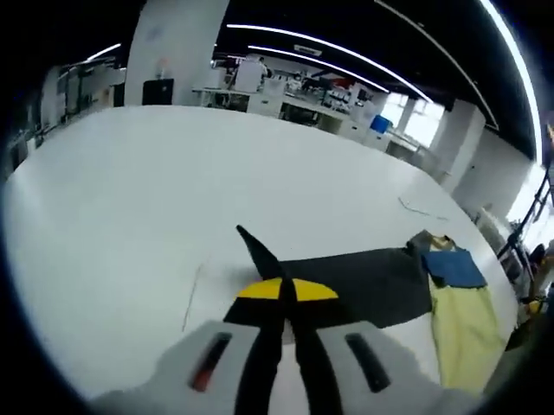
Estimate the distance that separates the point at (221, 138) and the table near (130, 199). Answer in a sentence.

The Euclidean distance from the point at (221, 138) to the table near (130, 199) measures 33 cm.

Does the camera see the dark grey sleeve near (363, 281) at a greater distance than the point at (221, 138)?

No.

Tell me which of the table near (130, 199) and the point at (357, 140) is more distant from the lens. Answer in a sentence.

As for the table near (130, 199) and the point at (357, 140), the farther away is the point at (357, 140).

